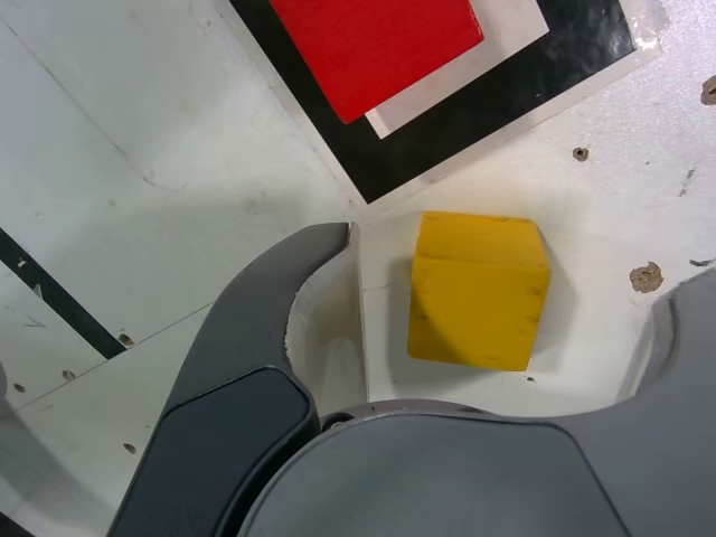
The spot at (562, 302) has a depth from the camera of 172 mm.
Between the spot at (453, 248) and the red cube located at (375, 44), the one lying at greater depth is the spot at (453, 248).
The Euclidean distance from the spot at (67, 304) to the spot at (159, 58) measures 150 mm.
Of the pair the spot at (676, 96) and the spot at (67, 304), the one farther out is the spot at (67, 304).
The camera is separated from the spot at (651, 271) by 158 mm.
